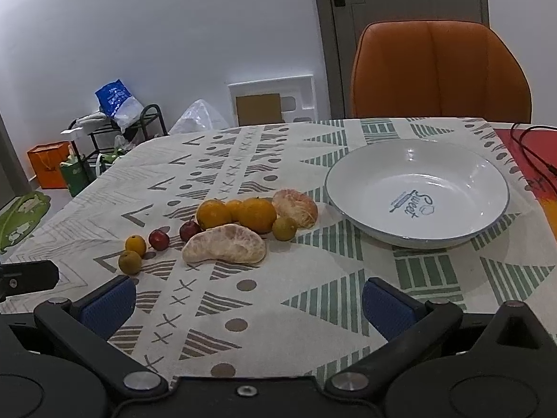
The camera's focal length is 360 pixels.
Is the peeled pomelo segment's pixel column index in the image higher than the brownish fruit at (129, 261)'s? Yes.
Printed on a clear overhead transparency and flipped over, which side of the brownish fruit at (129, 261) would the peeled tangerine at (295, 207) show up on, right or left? Left.
